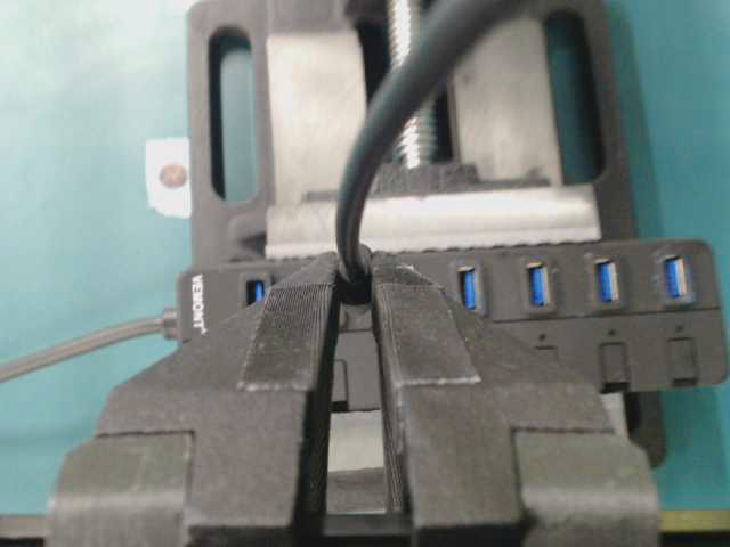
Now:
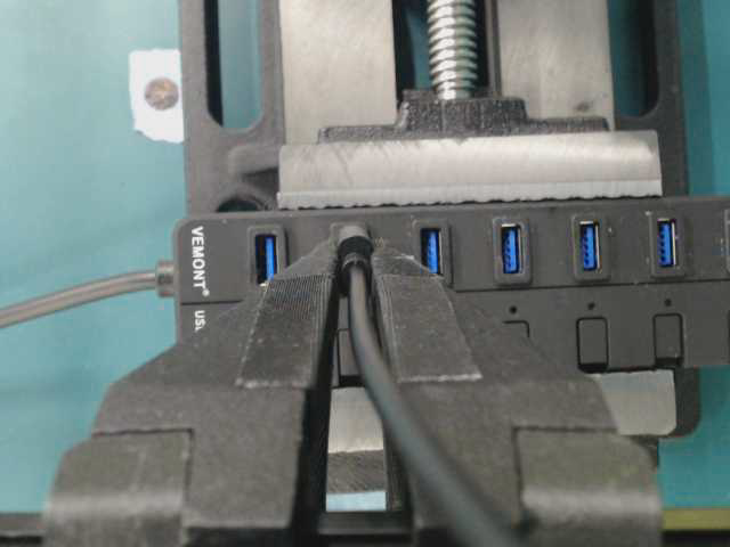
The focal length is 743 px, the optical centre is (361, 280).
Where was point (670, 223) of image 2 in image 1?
[608, 264]
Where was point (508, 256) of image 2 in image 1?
[466, 295]
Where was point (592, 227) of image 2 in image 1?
[539, 269]
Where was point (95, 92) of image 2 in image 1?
[116, 176]
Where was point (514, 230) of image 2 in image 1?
[471, 273]
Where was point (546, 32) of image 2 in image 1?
[498, 111]
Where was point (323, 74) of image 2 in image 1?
[307, 151]
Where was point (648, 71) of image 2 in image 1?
[595, 143]
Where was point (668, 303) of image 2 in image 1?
[612, 333]
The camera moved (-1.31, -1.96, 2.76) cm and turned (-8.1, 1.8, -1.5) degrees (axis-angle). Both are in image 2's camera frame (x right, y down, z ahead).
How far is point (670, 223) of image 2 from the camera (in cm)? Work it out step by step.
In image 1: (608, 264)
Lens distortion: small
Without the rotation = (608, 264) rotated by (8.1, -1.8, 1.5) degrees = (587, 165)
Disparity in x = 587 − 670 = -83 px
Pixels from centre = 587 − 361 = 226 px
Depth = (focal length × move right − pixels from centre × move ahead) ÷ disparity = (743 × (-1.31) − 226 × 2.76) ÷ (-83) = (-973.33 − 623.76) ÷ (-83) = -1597.09 ÷ (-83) = 19.2 cm
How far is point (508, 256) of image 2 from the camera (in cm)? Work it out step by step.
In image 1: (466, 295)
Lens distortion: small
Without the rotation = (466, 295) rotated by (8.1, -1.8, 1.5) degrees = (444, 192)
Disparity in x = 444 − 508 = -64 px
Pixels from centre = 444 − 361 = 83 px
Depth = (focal length × move right − pixels from centre × move ahead) ÷ disparity = (743 × (-1.31) − 83 × 2.76) ÷ (-64) = (-973.33 − 229.08) ÷ (-64) = -1202.41 ÷ (-64) = 18.8 cm
